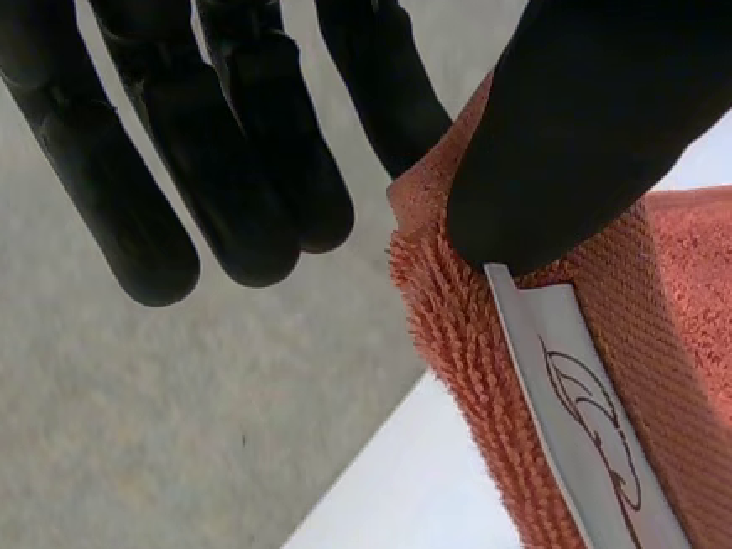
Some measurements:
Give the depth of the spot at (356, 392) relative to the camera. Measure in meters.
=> 0.679 meters
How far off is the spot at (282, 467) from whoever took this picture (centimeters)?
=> 64.8 centimeters
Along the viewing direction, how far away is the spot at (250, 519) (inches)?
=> 25.0 inches
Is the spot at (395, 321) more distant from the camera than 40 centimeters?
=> Yes
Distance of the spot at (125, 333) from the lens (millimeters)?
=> 604 millimeters
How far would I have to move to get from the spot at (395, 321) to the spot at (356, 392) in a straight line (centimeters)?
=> 8.4 centimeters
